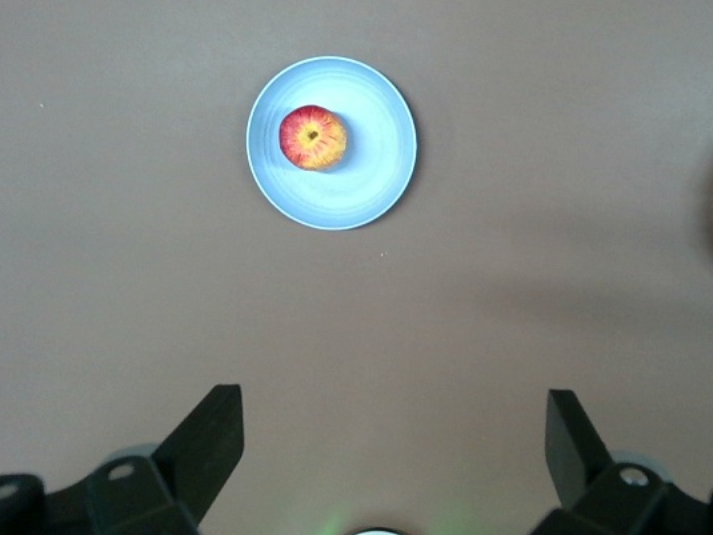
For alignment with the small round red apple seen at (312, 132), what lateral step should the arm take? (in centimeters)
12 centimetres to the left
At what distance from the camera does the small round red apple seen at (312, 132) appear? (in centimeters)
56 centimetres
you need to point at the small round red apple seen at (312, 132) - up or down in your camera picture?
Up
